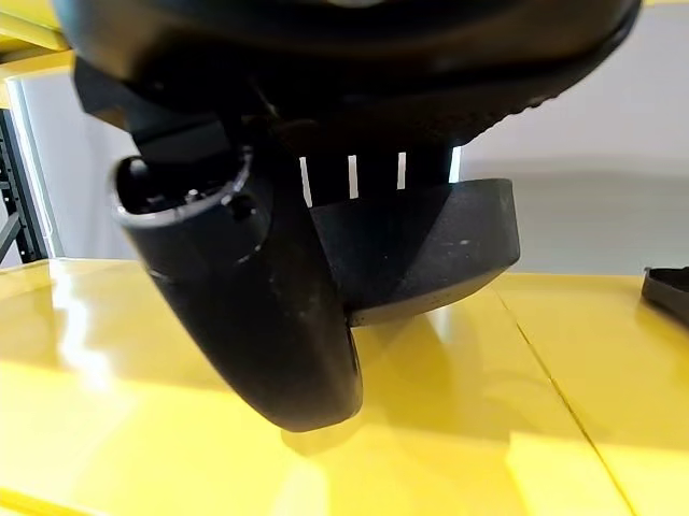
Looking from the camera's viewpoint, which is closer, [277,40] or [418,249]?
[277,40]

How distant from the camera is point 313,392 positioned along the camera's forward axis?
0.074m

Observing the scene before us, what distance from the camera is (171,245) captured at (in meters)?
0.053

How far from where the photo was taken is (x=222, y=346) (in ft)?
0.209

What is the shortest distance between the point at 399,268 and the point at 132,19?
65 mm

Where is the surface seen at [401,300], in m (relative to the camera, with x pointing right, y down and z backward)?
(0.014, 0.008, -0.081)

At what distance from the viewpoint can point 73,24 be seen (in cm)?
4.3

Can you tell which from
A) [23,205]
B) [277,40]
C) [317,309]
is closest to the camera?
[277,40]

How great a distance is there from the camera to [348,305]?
8.4 cm

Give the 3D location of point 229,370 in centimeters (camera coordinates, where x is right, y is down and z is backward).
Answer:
(-2.4, 2.1, -6.8)

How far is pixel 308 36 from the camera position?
0.043 meters

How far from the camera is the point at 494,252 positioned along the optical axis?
86 millimetres

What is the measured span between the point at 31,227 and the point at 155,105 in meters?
1.067

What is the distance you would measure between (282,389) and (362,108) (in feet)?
0.193

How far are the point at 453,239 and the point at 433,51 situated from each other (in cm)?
4.6

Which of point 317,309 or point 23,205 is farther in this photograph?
point 23,205

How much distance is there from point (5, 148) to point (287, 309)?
1.088 m

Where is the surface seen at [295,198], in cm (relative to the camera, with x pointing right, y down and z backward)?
(-0.9, -1.3, -6.2)

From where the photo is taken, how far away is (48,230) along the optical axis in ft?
2.669

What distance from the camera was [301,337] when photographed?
2.61 inches

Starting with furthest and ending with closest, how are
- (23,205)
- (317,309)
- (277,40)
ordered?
1. (23,205)
2. (317,309)
3. (277,40)

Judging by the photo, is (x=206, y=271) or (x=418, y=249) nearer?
(x=206, y=271)
